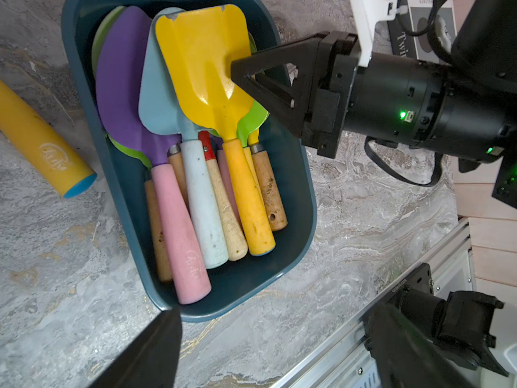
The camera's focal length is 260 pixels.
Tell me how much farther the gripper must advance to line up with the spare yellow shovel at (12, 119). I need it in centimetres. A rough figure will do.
About 10 cm, forward only.
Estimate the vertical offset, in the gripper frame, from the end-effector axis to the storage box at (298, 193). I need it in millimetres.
You'd move 56 mm down.
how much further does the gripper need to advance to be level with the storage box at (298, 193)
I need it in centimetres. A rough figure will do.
The storage box at (298, 193) is 17 cm ahead.
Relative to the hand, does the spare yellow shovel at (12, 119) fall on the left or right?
Easy: left.
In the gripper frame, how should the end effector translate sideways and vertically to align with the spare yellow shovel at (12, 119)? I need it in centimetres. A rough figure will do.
Move 17 cm left and 4 cm up.
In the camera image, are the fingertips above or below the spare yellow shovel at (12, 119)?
In the camera image, the fingertips are below the spare yellow shovel at (12, 119).
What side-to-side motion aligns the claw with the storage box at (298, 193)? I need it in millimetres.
It's 22 mm right.
